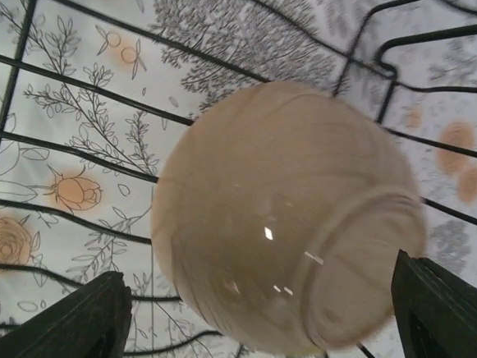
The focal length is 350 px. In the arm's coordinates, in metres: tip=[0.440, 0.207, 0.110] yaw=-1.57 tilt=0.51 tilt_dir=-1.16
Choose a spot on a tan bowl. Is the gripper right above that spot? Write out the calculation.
Tan bowl: at (259, 292)
Going straight down, the gripper lands at: (238, 264)
Offset right in the image ≈ 0.005 m
Offset up in the image ≈ -0.009 m
Image right, in the arm's axes = (cos(yaw), sin(yaw)) = (cos(-1.57), sin(-1.57)) = (0.001, -1.000)
Image up, in the arm's axes = (-sin(yaw), cos(yaw)) = (1.000, 0.001)
Move = offset right × image right + offset up × image up = 0.005 × (0.001, -1.000) + (-0.009) × (1.000, 0.001) = (-0.009, -0.005) m
Target = tip + move = (0.440, 0.207) + (-0.009, -0.005) = (0.431, 0.202) m
Length of the move = √((-0.009)² + (-0.005)²) = 0.010 m
Lined up (within 0.02 m)? 0.010 < 0.02, so yes
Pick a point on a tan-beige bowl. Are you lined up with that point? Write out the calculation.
Tan-beige bowl: at (289, 218)
Going straight down, the gripper lands at: (238, 264)
Offset right in the image ≈ 0.014 m
Offset up in the image ≈ 0.015 m
Image right, in the arm's axes = (cos(yaw), sin(yaw)) = (cos(-1.57), sin(-1.57)) = (0.001, -1.000)
Image up, in the arm's axes = (-sin(yaw), cos(yaw)) = (1.000, 0.001)
Move = offset right × image right + offset up × image up = 0.014 × (0.001, -1.000) + 0.015 × (1.000, 0.001) = (0.015, -0.014) m
Target = tip + move = (0.440, 0.207) + (0.015, -0.014) = (0.455, 0.193) m
Length of the move = √(0.015² + (-0.014)²) = 0.021 m
Lined up (within 0.02 m)? 0.021 ≥ 0.02, so no
